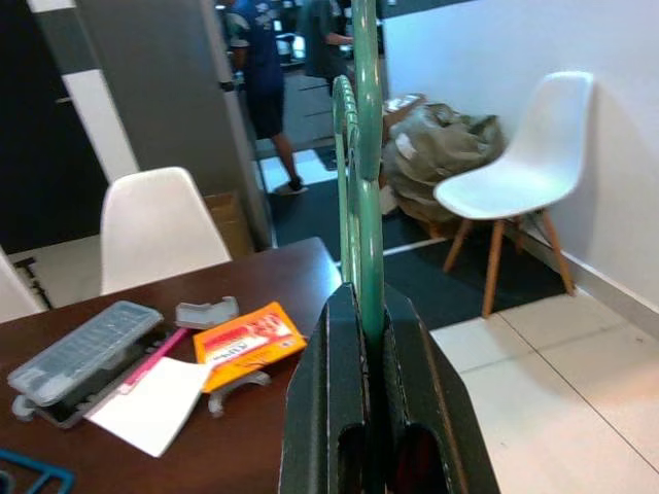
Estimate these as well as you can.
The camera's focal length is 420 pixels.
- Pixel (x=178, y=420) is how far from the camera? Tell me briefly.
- Pixel (x=178, y=420) sits about 435 millimeters away.
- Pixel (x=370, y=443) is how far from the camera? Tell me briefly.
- Pixel (x=370, y=443) sits about 66 millimeters away.
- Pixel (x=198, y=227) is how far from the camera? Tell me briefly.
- Pixel (x=198, y=227) sits about 1203 millimeters away.
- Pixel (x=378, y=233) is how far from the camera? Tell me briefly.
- Pixel (x=378, y=233) sits about 84 millimeters away.
